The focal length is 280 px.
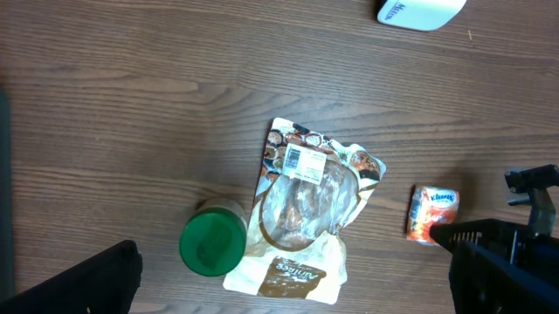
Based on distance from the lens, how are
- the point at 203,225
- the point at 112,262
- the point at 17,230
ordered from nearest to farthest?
the point at 112,262 → the point at 203,225 → the point at 17,230

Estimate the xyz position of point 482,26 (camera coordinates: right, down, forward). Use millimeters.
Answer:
(279, -182, 389)

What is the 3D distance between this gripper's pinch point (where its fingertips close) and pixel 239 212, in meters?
0.26

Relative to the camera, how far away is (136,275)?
0.10 meters

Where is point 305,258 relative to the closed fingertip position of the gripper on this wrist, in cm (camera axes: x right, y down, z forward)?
(3.0, 8.9, 24.9)

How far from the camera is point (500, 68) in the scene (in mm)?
395

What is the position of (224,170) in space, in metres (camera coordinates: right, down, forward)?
(-0.073, 0.017, 0.361)

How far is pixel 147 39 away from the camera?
345mm

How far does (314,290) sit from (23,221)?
37.0 cm

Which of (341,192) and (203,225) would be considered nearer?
(203,225)

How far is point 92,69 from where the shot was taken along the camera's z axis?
341 mm

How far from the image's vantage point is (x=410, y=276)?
1.293 ft

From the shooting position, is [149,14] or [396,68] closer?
[149,14]

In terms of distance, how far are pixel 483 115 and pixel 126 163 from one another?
19.01 inches

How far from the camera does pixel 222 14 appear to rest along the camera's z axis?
35.3 centimetres

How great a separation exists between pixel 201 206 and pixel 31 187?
20.3 cm

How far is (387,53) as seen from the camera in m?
0.38

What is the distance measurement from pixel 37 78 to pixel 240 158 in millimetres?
259

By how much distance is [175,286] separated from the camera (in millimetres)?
362

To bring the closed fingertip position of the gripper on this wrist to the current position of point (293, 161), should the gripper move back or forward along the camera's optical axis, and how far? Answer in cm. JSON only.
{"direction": "forward", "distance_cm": 24.5}

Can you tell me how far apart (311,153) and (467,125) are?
0.23m

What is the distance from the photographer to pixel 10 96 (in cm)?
33.3

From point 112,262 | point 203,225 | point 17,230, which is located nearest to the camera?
point 112,262

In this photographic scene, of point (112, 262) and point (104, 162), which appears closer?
point (112, 262)

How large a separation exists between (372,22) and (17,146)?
0.47 m

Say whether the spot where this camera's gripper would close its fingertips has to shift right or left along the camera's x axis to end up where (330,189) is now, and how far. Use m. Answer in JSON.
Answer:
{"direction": "right", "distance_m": 0.061}

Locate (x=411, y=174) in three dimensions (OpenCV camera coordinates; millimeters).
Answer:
(179, 24, 388)
